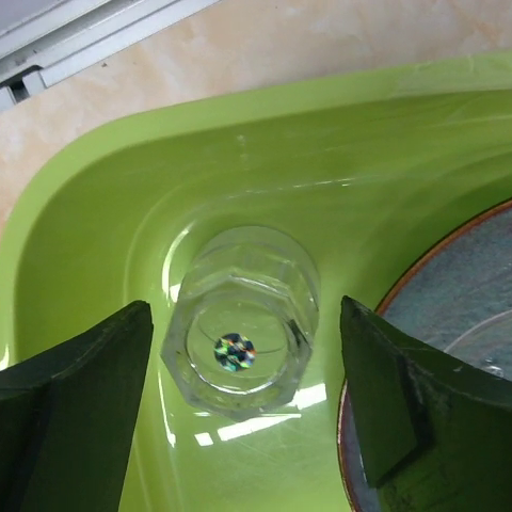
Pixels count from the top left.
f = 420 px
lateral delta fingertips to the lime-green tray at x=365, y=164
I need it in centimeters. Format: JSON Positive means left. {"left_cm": -5.0}
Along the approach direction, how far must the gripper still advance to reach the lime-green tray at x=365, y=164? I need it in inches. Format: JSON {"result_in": 2.3}
